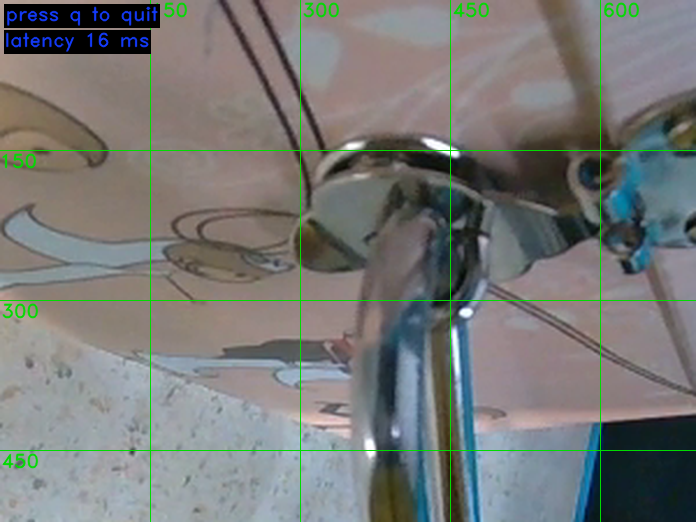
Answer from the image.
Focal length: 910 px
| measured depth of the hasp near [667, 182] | 0.064m |
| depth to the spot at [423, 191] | 0.065m |
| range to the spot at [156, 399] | 0.197m |
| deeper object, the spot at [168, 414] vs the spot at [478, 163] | The spot at [168, 414] |
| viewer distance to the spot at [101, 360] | 0.182m |
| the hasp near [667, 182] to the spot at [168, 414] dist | 0.157m |
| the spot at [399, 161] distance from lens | 0.065m |
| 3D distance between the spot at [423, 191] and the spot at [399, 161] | 0.003m |
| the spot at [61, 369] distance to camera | 0.173m |
